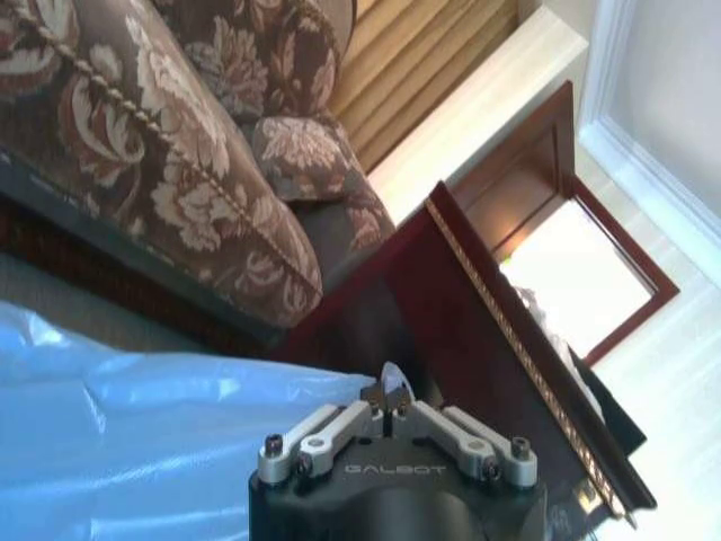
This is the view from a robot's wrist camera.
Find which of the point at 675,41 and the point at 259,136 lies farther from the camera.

the point at 675,41

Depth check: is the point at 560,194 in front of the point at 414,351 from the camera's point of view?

no

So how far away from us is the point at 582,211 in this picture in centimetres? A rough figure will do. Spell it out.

three hundred five centimetres

